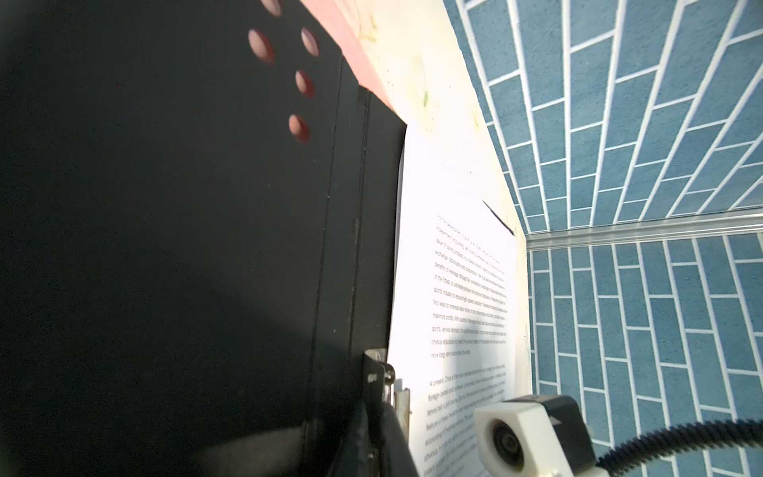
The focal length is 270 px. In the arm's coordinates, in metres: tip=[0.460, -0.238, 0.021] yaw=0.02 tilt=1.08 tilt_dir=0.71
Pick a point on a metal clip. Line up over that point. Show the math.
Metal clip: at (382, 372)
Going straight down, the gripper lands at: (357, 409)
Offset right in the image ~ 0.002 m
Offset up in the image ~ 0.013 m
Image right, in the arm's axes = (cos(yaw), sin(yaw)) = (cos(0.02), sin(0.02)) = (1.000, 0.020)
Image up, in the arm's axes = (-sin(yaw), cos(yaw)) = (-0.020, 1.000)
Move = offset right * image right + offset up * image up = 0.002 * (1.000, 0.020) + 0.013 * (-0.020, 1.000) = (0.002, 0.013) m
Target = tip + move = (0.460, -0.238) + (0.002, 0.013) = (0.462, -0.225) m
Length of the move = sqrt(0.002**2 + 0.013**2) = 0.013 m
Already lined up (within 0.02 m)? 0.013 < 0.02, so yes
